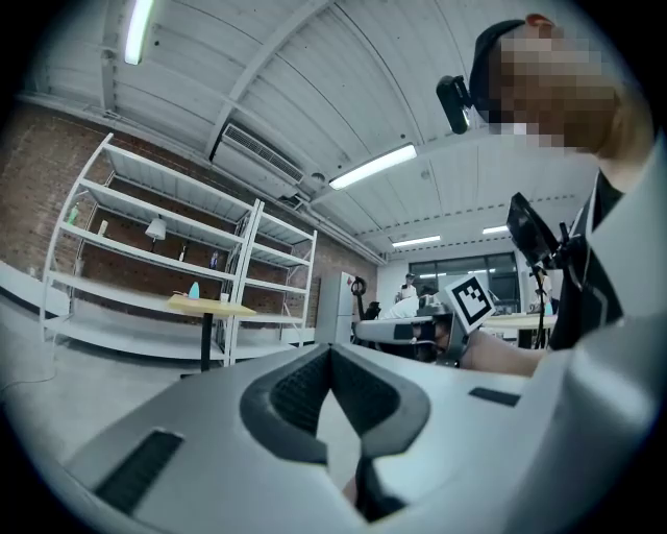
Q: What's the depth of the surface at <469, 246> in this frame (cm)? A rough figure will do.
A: 404 centimetres
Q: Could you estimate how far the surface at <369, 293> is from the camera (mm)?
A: 5273 millimetres
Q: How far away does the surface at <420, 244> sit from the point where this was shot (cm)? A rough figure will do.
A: 470 centimetres
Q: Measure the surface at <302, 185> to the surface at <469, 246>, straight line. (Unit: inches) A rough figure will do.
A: 203 inches
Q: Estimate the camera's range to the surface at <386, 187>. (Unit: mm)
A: 2537 millimetres
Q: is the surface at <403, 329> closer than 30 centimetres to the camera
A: yes
